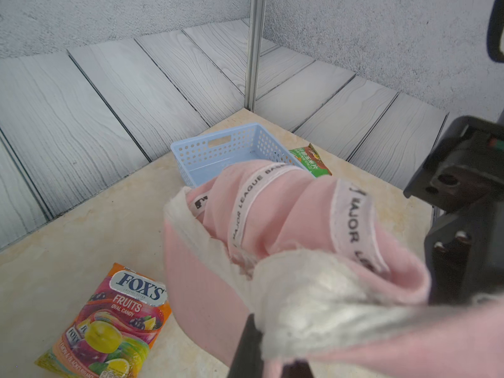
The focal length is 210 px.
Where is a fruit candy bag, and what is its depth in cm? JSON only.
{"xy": [110, 321], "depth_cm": 30.3}
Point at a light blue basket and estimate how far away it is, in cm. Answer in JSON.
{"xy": [214, 153], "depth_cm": 56.6}
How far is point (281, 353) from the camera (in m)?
0.059
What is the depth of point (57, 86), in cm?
35.2
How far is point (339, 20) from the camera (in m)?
0.544
